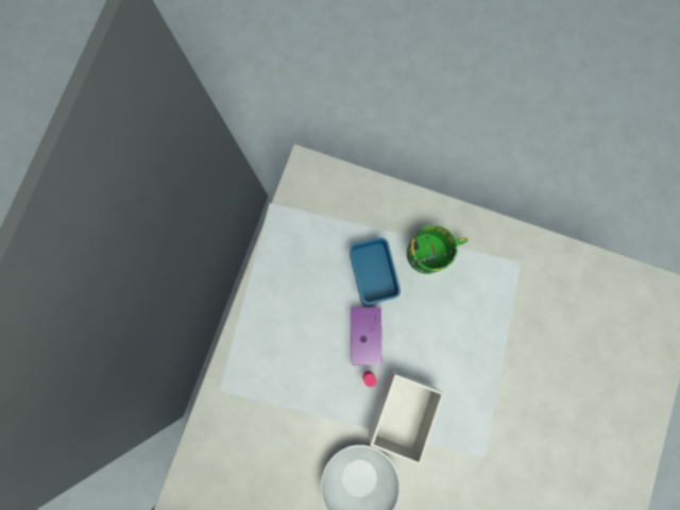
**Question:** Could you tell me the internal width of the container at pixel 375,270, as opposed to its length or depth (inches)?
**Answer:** 3.1

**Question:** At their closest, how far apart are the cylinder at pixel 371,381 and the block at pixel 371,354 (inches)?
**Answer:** 0.6

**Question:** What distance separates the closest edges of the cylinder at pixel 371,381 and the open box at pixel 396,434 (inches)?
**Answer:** 1.0

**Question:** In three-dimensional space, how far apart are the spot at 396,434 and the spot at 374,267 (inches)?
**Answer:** 14.7

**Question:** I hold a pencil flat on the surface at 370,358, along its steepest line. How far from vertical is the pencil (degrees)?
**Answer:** 90

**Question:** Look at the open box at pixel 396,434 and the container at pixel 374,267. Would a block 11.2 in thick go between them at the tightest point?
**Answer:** Nope.

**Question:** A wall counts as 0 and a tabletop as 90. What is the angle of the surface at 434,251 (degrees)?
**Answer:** 90

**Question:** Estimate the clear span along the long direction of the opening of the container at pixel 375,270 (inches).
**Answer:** 5.0

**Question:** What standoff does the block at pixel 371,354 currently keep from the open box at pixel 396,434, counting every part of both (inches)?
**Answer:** 1.0

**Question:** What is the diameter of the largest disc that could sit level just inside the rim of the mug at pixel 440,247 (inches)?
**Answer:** 3.6

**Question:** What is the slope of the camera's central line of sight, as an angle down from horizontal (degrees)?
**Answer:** 82

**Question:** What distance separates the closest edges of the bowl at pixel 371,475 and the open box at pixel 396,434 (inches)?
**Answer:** 0.4

